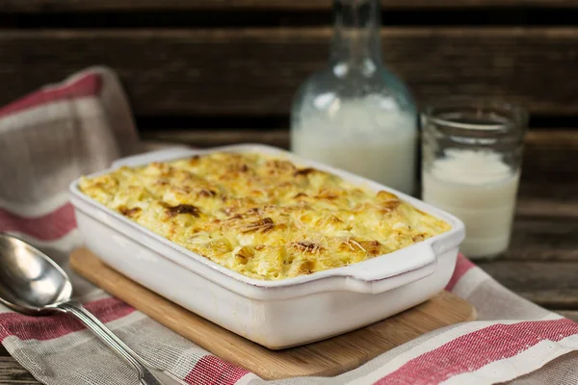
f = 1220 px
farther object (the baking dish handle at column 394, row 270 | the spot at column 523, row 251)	spot at column 523, row 251
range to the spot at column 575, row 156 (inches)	47.4
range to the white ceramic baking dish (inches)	30.1
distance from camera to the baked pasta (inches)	34.0
